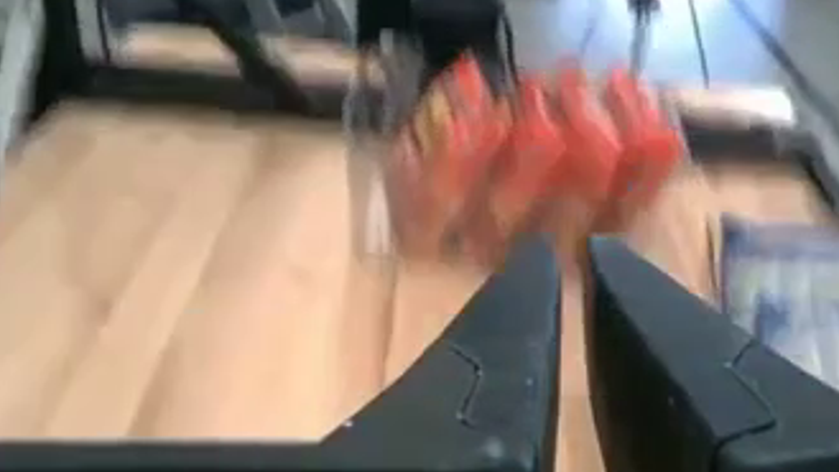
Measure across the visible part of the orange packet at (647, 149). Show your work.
True size ≈ 4.8 cm
Edge pixels: (619, 149), (683, 150)
Size in the image = √((683 − 619)² + (150 − 149)²) = 64 px
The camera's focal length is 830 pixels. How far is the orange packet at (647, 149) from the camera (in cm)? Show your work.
Depth = focal length × true size / size in the image = 830 × 4.8 / 64 = 62.2 cm
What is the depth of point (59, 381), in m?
0.489
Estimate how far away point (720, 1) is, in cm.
380.2
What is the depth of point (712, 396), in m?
0.065
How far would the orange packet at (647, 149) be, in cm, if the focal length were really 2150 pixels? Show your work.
Depth = focal length × true size / size in the image = 2150 × 4.8 / 64 = 161.2 cm
